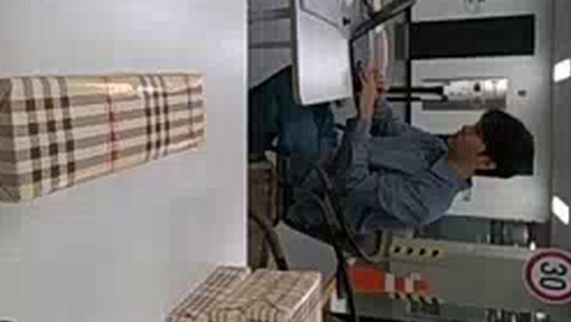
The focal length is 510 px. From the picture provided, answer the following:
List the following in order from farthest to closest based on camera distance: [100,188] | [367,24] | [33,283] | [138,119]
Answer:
[367,24], [100,188], [33,283], [138,119]

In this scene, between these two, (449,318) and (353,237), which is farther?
(449,318)

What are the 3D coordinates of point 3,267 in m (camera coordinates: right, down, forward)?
(-0.137, 0.052, 0.241)

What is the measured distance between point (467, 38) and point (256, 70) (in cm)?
574.9

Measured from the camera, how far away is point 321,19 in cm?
120.3

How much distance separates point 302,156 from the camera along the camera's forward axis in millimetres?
1750

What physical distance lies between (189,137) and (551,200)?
323.10 inches

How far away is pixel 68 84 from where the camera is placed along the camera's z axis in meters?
0.134

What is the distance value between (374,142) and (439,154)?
9.02 inches

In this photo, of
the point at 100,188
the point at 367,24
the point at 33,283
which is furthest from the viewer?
the point at 367,24

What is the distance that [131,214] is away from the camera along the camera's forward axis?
0.340 metres

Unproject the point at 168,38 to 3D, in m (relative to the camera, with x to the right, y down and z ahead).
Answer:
(-0.089, -0.094, 0.374)

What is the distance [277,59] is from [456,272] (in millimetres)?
4209

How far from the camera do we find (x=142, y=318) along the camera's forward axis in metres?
0.358

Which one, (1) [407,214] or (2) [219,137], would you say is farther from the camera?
(1) [407,214]

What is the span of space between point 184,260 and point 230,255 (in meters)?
0.090

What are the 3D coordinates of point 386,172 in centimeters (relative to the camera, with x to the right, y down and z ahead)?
(33.5, 3.6, 171.8)

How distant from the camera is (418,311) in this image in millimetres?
7978

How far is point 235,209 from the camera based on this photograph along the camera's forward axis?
19.83 inches

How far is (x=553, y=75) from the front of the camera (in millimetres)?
7171

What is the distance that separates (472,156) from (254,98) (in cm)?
75.6

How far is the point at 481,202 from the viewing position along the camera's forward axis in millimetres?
7679

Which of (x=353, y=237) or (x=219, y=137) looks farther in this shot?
(x=353, y=237)
